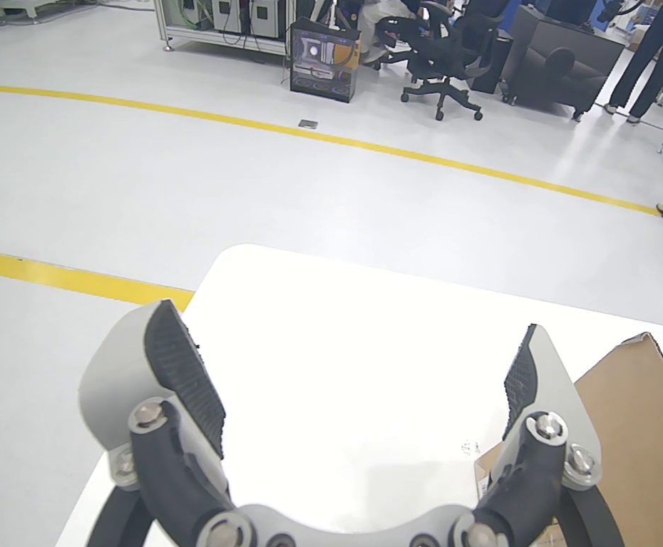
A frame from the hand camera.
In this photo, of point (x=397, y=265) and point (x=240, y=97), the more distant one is point (x=240, y=97).
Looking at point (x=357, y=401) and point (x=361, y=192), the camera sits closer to point (x=357, y=401).
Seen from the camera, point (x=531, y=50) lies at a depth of 278 cm.
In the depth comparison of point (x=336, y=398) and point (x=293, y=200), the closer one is point (x=336, y=398).
